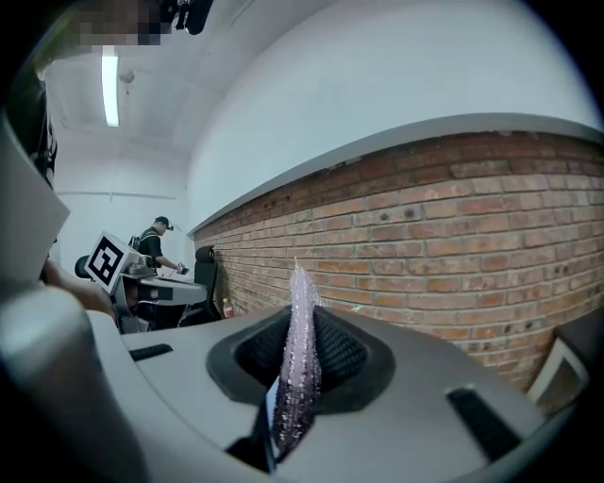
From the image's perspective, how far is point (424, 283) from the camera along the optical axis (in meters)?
0.365

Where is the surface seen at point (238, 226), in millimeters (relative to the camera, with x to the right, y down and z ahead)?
(-520, -92, 1086)

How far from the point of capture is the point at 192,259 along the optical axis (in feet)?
7.578

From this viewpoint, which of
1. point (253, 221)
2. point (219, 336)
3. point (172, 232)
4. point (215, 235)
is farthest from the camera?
point (172, 232)

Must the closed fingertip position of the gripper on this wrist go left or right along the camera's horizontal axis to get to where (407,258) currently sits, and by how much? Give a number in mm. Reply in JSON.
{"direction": "right", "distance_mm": 343}

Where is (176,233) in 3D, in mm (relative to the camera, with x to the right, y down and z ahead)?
(-2337, -91, 2146)

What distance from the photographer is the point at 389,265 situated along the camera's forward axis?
43.9cm

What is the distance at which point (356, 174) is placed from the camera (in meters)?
0.504

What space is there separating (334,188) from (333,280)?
38.1 centimetres

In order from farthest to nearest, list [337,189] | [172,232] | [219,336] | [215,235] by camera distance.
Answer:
1. [172,232]
2. [215,235]
3. [337,189]
4. [219,336]

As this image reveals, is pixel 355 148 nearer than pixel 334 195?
Yes

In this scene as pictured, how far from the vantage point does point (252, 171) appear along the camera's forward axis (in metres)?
0.694

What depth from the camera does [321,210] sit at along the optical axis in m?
0.608

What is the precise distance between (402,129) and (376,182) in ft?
0.652

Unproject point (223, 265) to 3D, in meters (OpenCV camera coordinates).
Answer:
(-0.805, 0.273, 1.319)

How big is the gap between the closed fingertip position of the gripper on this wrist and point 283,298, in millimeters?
723

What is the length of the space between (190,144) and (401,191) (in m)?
3.378

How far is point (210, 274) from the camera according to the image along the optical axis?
119.5 cm

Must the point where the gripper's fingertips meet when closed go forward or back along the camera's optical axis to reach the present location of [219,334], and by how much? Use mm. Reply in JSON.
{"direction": "back", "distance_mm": 54}

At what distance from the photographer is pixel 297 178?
0.621m

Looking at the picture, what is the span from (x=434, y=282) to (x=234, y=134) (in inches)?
55.16

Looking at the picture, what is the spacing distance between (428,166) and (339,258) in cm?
46.0

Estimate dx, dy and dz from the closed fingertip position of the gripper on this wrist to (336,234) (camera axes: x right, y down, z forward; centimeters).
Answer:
(13.9, -6.9, 45.9)

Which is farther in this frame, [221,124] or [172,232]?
[172,232]

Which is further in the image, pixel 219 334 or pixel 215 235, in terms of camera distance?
pixel 215 235

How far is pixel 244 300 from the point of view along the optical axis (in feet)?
3.440

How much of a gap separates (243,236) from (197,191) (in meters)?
1.192
